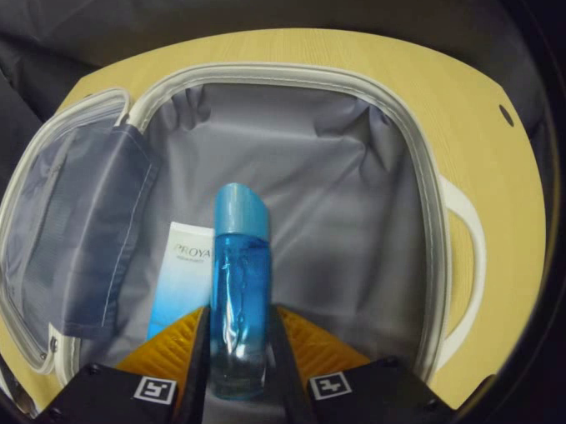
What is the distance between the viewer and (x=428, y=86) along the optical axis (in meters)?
0.334

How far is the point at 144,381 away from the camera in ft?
0.205

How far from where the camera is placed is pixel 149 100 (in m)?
0.213

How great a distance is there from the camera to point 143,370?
2.92 inches

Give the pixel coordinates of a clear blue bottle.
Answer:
(238, 287)

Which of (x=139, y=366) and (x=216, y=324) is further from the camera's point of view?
(x=216, y=324)

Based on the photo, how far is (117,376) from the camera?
61mm

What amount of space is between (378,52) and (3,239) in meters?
0.665

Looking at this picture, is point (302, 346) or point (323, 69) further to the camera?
point (323, 69)

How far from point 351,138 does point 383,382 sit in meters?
0.220

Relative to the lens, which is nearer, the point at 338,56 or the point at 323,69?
the point at 323,69

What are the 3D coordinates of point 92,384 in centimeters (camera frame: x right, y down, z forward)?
(-5.6, 6.4, 5.3)

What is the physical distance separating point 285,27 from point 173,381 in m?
0.630

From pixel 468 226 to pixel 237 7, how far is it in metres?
0.577

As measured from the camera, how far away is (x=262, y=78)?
8.38 inches

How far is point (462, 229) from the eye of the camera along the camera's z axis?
0.795 feet

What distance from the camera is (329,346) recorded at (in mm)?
101

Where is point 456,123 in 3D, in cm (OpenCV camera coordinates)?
(24.4, -13.3, 30.2)
